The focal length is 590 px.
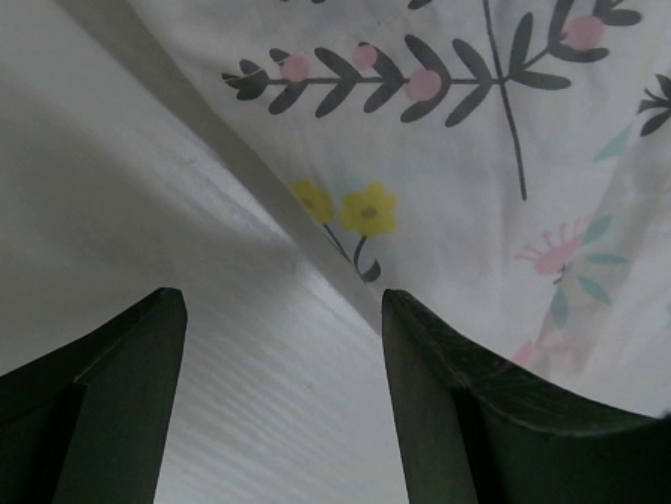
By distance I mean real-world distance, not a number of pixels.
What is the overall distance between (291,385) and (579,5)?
0.122 m

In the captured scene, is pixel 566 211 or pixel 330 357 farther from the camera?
pixel 330 357

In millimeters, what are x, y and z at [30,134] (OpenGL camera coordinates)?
(-71, 27, -132)

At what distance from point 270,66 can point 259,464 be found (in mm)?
116

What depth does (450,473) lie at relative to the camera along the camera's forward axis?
0.085 metres

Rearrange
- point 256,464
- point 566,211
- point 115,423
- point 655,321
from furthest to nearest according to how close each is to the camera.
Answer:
1. point 655,321
2. point 256,464
3. point 566,211
4. point 115,423

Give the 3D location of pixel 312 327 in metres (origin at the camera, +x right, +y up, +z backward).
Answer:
(-0.007, -0.022, -0.174)

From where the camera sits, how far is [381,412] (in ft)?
0.626

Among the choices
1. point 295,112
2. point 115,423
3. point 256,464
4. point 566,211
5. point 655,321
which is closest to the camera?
point 115,423

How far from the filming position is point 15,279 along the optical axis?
13.7cm

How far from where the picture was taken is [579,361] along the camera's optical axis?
21.5cm

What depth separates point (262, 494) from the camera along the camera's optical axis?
0.178 metres

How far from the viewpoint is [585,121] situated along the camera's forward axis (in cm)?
13.7

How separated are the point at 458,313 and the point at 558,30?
0.074 m

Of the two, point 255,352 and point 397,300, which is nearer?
point 397,300

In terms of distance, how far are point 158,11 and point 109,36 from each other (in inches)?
1.15

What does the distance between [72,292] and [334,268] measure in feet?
0.236

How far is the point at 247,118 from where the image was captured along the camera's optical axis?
124mm

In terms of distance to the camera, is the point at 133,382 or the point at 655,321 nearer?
the point at 133,382

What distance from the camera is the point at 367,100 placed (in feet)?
0.406

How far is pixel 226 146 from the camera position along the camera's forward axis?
0.500 ft

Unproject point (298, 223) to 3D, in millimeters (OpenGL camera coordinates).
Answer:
(-11, 8, -166)
